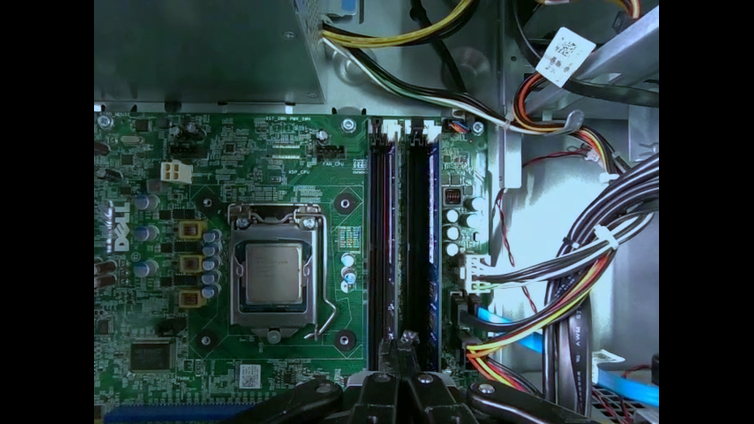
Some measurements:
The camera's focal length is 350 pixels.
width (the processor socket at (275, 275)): 30mm
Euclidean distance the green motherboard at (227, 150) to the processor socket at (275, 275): 73mm
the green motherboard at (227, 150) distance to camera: 191mm
